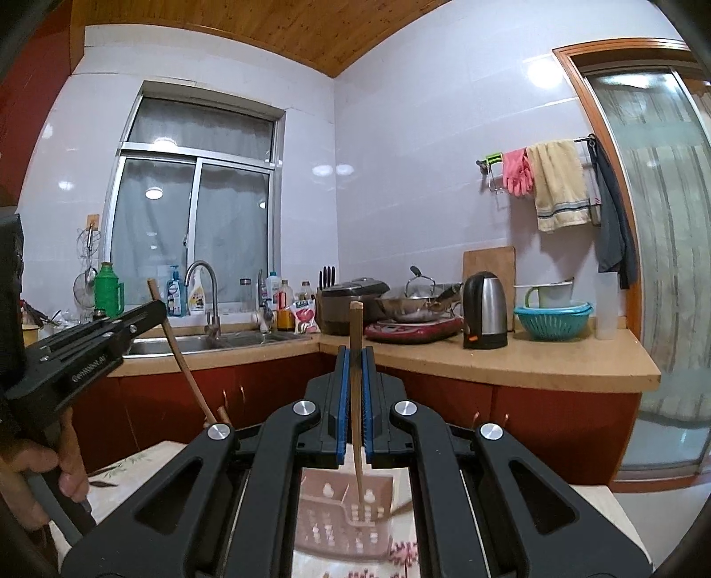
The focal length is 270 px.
Query: what is distance of the spot at (527, 347) to the camera
Answer in m. Round it. Use a full sentence.
Result: The depth of the spot at (527, 347) is 0.7 meters.
Query: Work out how far the spot at (257, 166) is from the camera's viewpoint. Answer in m. Round it. Use a full sentence.
Result: Judging by eye, the spot at (257, 166) is 1.7 meters from the camera.
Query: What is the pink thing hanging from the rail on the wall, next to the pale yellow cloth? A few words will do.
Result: Pink rubber gloves
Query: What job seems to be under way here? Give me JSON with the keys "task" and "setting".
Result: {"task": "placing a wooden stick into or taking it out of a plastic holder", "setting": "kitchen"}
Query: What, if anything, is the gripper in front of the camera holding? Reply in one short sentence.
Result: It is holding a thin wooden stick, like a chopstick, upright between its jaws.
